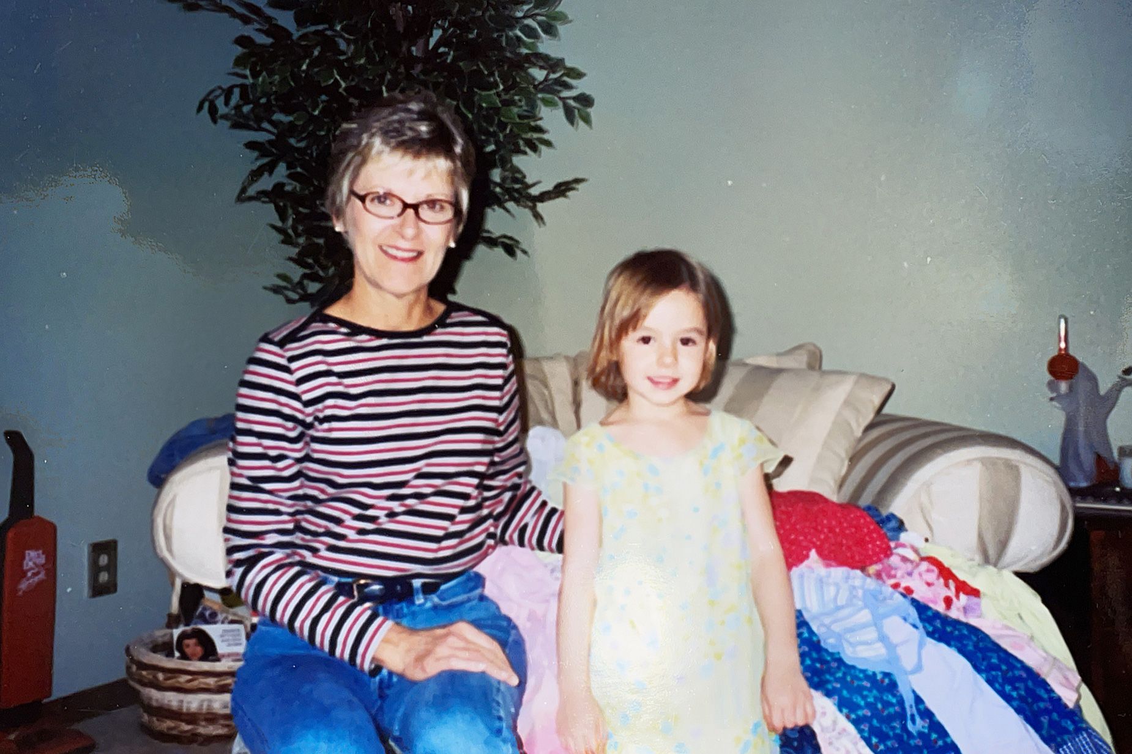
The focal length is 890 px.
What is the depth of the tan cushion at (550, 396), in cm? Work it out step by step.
Opposite edges: (559, 354), (567, 437)
True size ≈ 18.1 cm
Size in pixels = √((567 - 559)² + (437 - 354)²) = 83 px
Depth = focal length × true size / size in pixels = 890 × 18.1 / 83 = 194.1 cm
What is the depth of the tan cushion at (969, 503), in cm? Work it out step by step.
Opposite edges: (854, 448), (1069, 540)
True size ≈ 37.8 cm
Size in pixels = √((1069 - 854)² + (540 - 448)²) = 234 px
Depth = focal length × true size / size in pixels = 890 × 37.8 / 234 = 143.8 cm
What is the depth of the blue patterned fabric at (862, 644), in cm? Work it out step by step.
Opposite edges: (793, 594), (926, 725)
True size ≈ 23.1 cm
Size in pixels = √((926 - 793)² + (725 - 594)²) = 187 px
Depth = focal length × true size / size in pixels = 890 × 23.1 / 187 = 109.9 cm
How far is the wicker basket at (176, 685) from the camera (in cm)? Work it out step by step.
Opposite edges: (125, 663), (241, 663)
True size ≈ 25.0 cm
Size in pixels = 241 - 125 = 116 px
Depth = focal length × true size / size in pixels = 890 × 25.0 / 116 = 191.8 cm
